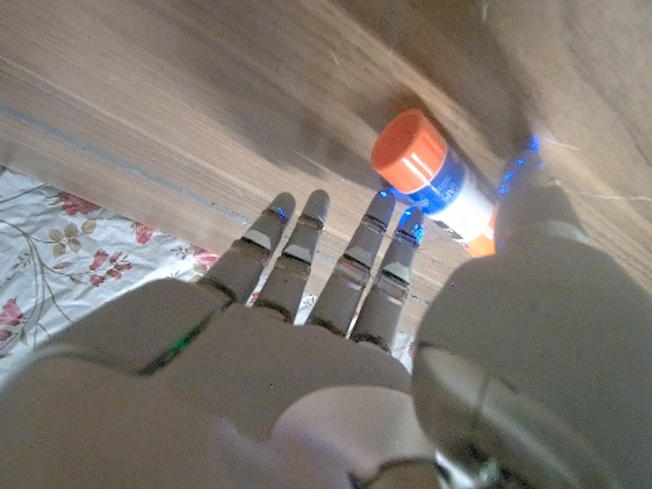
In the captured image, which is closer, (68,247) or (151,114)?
(151,114)

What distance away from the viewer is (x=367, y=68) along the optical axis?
4.53 inches

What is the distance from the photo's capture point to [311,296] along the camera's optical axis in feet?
1.961

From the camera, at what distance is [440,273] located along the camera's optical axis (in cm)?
27.4

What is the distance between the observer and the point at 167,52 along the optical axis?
0.145 meters

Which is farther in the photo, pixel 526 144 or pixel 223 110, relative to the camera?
pixel 223 110

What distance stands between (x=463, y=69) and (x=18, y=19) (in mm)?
210

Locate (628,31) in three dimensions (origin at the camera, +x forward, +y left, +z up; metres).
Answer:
(0.078, -0.080, 0.052)

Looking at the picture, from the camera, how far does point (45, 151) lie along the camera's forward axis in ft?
1.090

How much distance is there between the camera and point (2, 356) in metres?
0.438

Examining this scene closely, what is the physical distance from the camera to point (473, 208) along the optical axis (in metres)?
0.130

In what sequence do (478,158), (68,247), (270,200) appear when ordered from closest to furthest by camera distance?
1. (478,158)
2. (270,200)
3. (68,247)

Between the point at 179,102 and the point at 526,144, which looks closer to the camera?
the point at 526,144

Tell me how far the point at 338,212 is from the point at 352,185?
4.2cm

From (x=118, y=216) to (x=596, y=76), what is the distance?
0.595m

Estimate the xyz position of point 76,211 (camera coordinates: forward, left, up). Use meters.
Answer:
(0.499, 0.385, 0.047)

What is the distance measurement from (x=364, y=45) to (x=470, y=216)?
0.077 metres

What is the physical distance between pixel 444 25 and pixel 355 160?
0.262ft

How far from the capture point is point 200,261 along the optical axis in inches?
21.37

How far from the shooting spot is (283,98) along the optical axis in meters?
0.145

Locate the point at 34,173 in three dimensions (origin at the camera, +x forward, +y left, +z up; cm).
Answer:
(43.3, 38.6, 8.7)

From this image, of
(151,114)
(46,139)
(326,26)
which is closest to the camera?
(326,26)

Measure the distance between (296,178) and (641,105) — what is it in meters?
0.166
